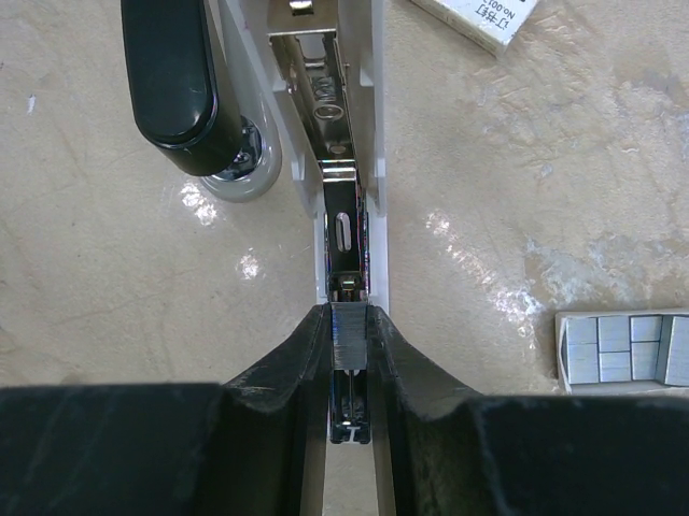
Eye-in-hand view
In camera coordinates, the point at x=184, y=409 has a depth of 3.3 cm.
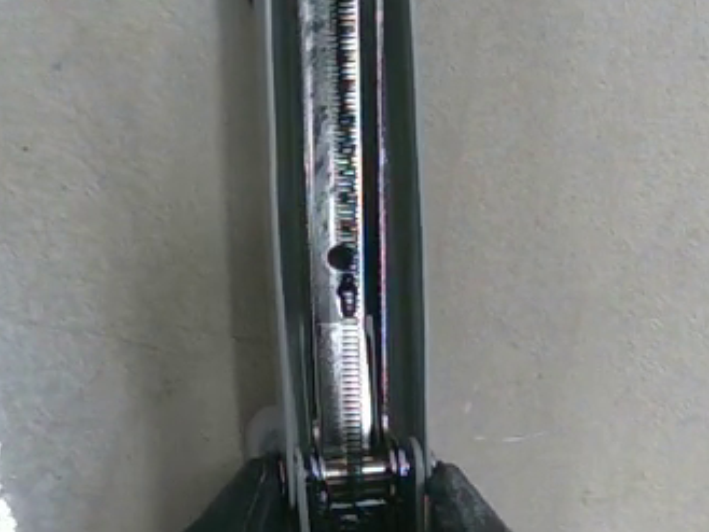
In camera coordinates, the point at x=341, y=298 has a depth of 12.4 cm.
